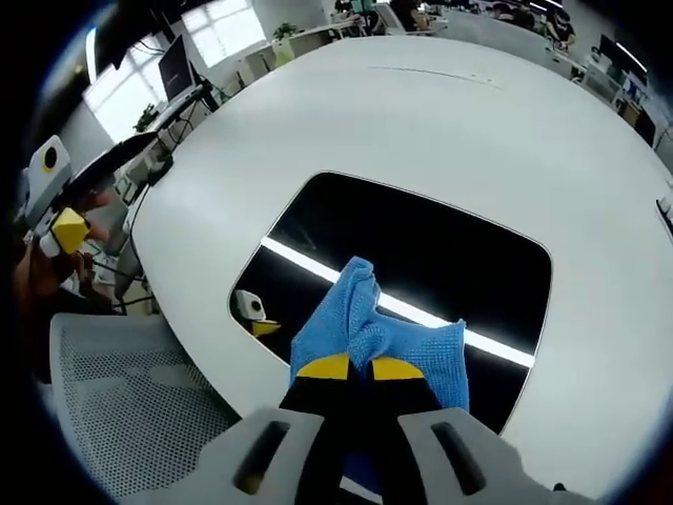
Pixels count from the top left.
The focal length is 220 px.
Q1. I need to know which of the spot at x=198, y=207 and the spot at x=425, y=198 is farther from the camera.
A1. spot at x=198, y=207

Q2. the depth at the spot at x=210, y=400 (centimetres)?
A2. 14.3

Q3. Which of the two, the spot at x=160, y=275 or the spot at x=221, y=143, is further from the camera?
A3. spot at x=221, y=143

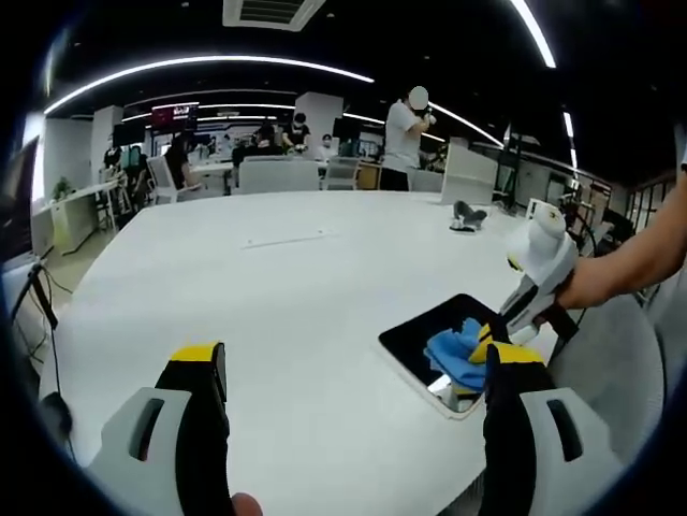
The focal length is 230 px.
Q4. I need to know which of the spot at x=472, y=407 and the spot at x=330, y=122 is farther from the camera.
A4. spot at x=330, y=122

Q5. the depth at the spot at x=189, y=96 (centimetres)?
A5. 310.3

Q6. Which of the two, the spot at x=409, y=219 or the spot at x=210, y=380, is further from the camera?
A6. spot at x=409, y=219

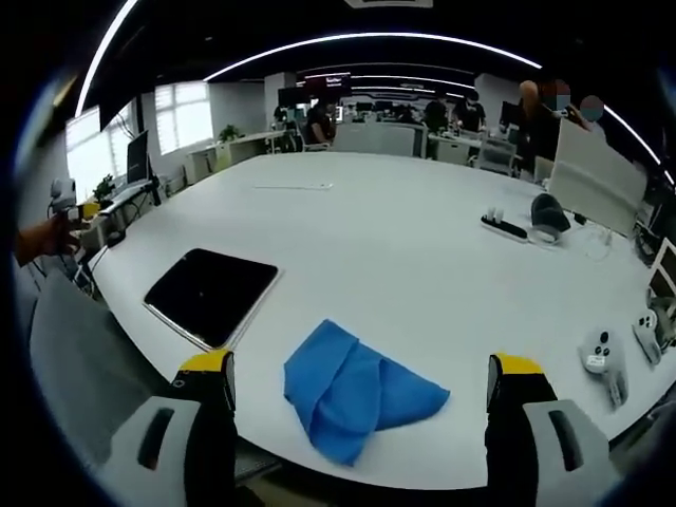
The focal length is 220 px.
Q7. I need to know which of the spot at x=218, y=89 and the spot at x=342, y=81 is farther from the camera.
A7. spot at x=218, y=89

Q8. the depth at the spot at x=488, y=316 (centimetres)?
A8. 23.8

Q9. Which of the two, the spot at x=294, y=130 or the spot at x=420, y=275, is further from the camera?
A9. spot at x=294, y=130

